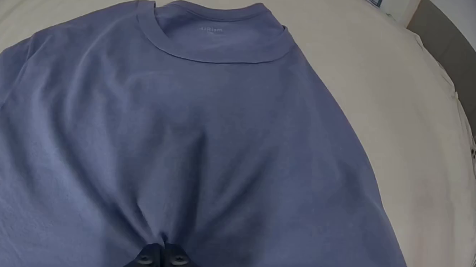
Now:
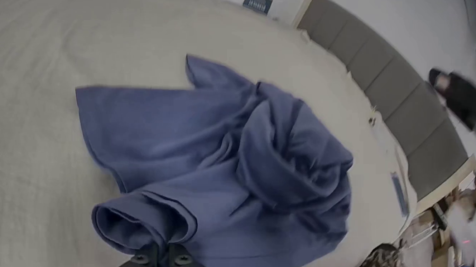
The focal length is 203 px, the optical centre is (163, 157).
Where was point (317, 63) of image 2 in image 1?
[438, 80]
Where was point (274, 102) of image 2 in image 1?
moved
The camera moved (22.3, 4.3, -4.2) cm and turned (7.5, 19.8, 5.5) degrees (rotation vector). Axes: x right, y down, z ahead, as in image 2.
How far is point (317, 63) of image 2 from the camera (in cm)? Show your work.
Same point in image 1: (438, 80)
Lens distortion: too large to triangulate
Depth by eye ≈ 55.6 cm
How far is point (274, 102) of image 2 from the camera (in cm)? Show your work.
Same point in image 1: it moved, so can't triangulate
Depth by eye ≈ 23.2 cm
